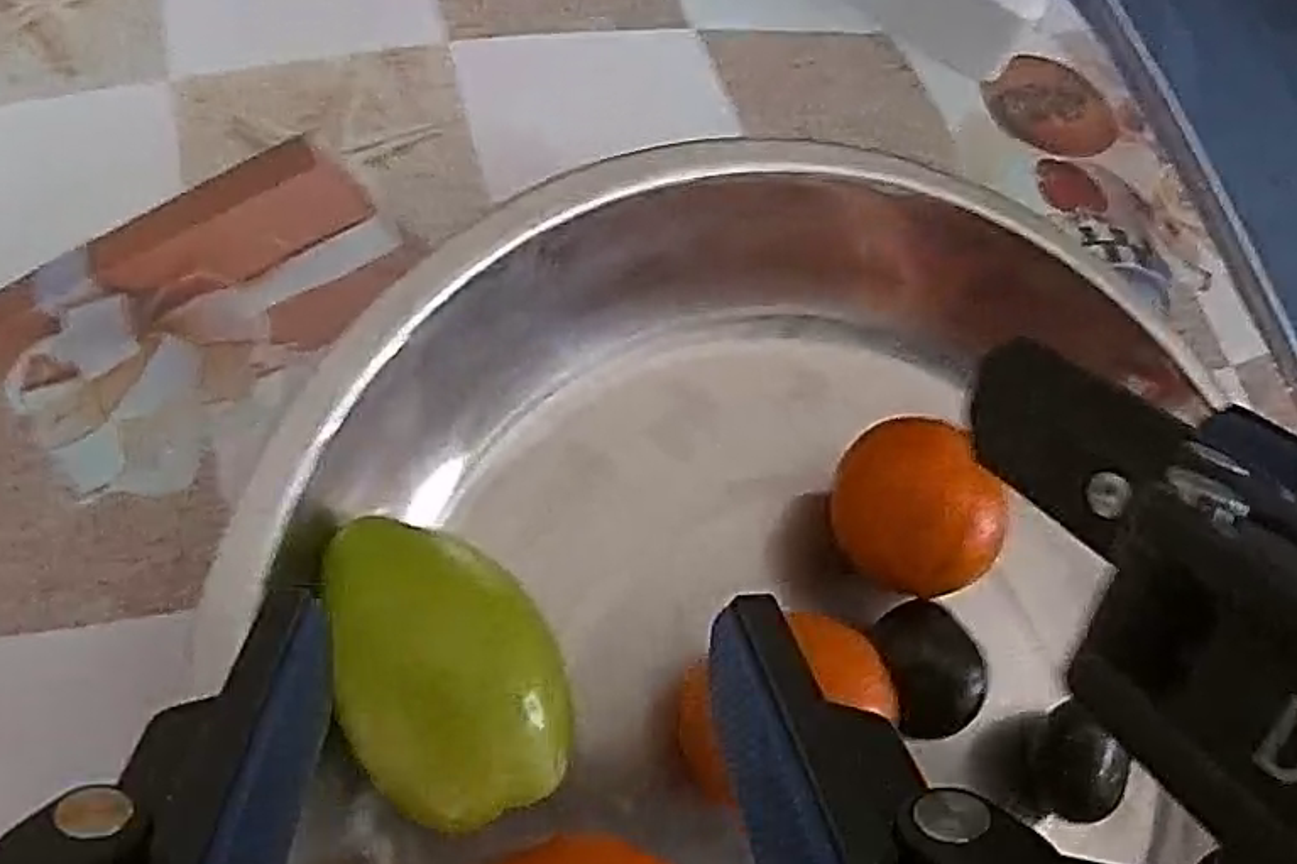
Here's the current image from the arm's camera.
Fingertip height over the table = 5.8 cm
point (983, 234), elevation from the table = 2.9 cm
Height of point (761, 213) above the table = 2.5 cm
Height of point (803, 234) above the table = 2.1 cm
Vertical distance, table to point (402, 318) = 3.3 cm
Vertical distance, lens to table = 19.0 cm
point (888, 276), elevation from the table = 1.5 cm
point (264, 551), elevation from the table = 3.2 cm
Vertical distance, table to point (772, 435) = 0.0 cm
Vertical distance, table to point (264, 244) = 0.0 cm
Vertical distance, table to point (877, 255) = 1.9 cm
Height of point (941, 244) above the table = 2.4 cm
